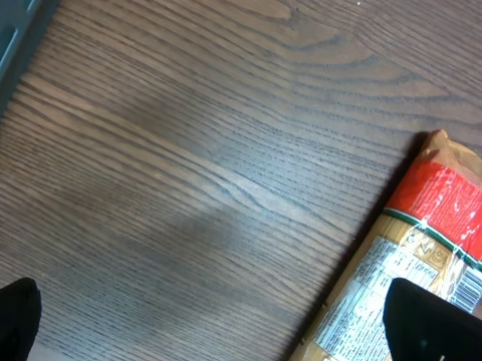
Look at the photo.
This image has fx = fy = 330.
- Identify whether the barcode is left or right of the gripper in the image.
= right
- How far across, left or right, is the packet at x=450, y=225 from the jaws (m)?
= 0.154 to the right
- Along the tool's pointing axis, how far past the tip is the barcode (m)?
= 0.087
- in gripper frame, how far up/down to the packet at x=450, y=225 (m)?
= 0.043 down
